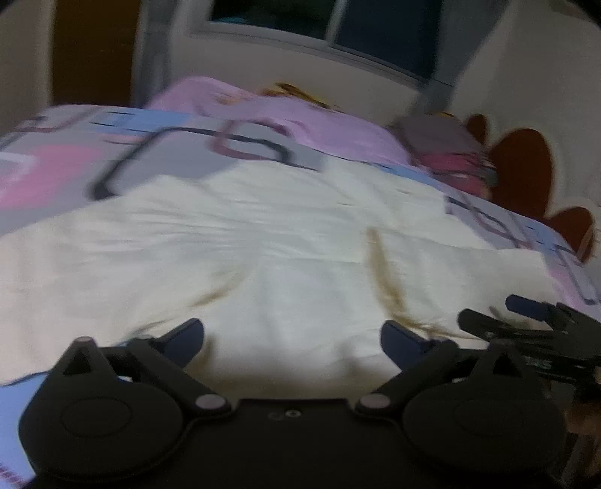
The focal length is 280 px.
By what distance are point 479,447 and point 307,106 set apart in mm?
828

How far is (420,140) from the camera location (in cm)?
135.8

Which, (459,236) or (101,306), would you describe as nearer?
(101,306)

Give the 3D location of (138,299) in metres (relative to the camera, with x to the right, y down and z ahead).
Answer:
(-0.115, 0.034, 0.181)

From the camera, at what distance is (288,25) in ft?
4.27

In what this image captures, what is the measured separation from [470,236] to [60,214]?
56.9 centimetres

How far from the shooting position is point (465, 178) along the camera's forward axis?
122.9cm

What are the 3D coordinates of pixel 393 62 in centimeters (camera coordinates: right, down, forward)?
(65.8, -126.8, 145.1)

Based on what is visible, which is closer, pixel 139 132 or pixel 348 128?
pixel 139 132

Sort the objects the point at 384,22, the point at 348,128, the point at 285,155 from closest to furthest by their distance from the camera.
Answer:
the point at 285,155 < the point at 348,128 < the point at 384,22

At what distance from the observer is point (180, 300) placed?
19.0cm

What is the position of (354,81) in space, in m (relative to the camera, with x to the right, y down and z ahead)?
(0.385, -1.118, 1.538)

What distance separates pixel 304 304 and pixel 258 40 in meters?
1.77

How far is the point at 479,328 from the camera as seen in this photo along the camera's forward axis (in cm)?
18.5

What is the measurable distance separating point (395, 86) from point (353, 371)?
75.69 inches

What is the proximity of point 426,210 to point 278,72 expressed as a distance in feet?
5.12

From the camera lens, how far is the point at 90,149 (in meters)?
0.33

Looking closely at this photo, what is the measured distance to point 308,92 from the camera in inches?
61.46

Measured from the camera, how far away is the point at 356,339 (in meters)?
0.22

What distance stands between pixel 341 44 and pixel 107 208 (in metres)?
1.79

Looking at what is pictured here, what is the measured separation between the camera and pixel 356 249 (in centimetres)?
30.3

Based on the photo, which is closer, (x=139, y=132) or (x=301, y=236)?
(x=301, y=236)

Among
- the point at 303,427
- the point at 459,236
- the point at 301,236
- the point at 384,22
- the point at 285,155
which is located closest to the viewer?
the point at 303,427
